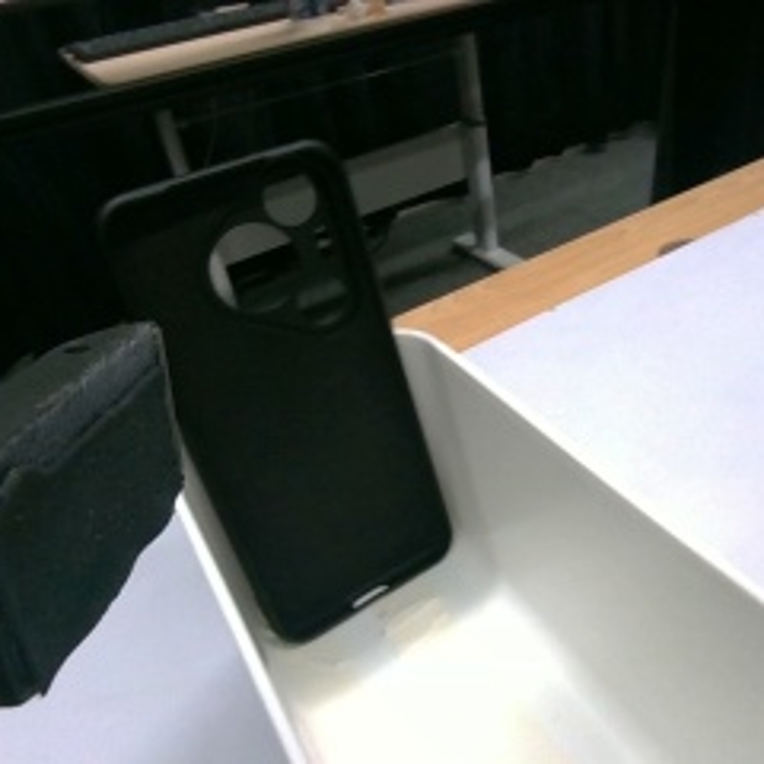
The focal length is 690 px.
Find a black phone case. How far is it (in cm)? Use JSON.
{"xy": [297, 396], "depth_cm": 23.2}
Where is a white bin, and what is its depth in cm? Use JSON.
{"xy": [606, 539], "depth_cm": 18.5}
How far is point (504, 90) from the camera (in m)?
2.319
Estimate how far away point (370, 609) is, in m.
0.262
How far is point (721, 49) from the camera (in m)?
1.403
